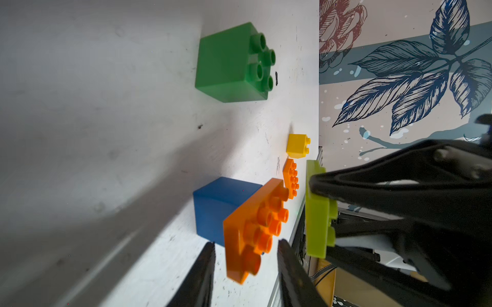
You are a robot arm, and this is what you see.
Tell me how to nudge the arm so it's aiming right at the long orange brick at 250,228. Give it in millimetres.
2 millimetres to the right; 18 millimetres up
